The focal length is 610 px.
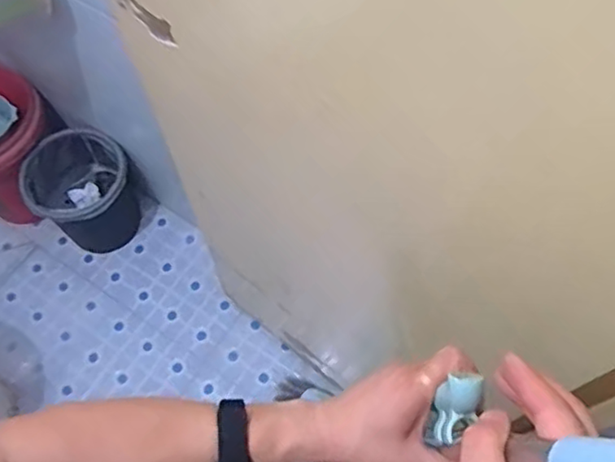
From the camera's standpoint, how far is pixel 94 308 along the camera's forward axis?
142.2cm

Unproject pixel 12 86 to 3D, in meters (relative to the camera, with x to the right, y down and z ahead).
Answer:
(-0.651, -0.319, 1.357)

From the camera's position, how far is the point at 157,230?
4.953 ft

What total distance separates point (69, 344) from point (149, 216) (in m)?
0.349

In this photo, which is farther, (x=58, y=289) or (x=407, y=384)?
(x=58, y=289)

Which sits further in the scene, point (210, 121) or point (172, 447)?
point (210, 121)

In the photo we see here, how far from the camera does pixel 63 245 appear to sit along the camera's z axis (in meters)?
1.473

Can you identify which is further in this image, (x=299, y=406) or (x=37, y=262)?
(x=37, y=262)

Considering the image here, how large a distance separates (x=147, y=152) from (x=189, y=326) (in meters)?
0.417

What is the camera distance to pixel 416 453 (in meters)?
0.456

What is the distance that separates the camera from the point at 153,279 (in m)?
1.469

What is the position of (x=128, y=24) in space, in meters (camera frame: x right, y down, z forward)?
(-0.206, -0.236, 0.704)

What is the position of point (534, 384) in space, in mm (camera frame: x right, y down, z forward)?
(126, 85, 341)

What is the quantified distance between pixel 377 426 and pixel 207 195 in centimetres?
62.6

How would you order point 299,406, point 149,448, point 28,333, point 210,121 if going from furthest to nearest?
point 28,333 → point 210,121 → point 299,406 → point 149,448

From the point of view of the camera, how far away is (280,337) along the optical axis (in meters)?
1.398

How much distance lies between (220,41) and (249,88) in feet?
0.323

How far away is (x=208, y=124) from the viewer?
0.907 metres

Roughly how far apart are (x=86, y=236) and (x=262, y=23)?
87.6 cm

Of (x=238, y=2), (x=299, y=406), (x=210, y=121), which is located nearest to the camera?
(x=299, y=406)

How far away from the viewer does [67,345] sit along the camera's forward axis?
137.9cm

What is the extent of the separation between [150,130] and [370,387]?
1082 mm

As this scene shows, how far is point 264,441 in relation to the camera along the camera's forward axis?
1.462 feet
